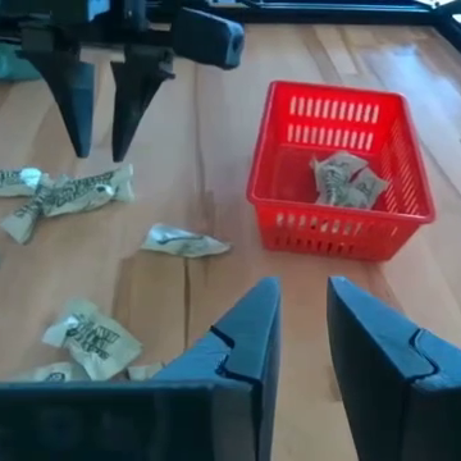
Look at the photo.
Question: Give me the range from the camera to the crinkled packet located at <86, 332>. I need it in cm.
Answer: 23.5 centimetres

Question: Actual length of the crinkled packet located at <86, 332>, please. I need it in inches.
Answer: 1.8 inches

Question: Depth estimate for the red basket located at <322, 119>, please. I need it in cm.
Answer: 36.0 centimetres

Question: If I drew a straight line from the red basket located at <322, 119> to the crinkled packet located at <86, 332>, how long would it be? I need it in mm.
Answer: 247 millimetres

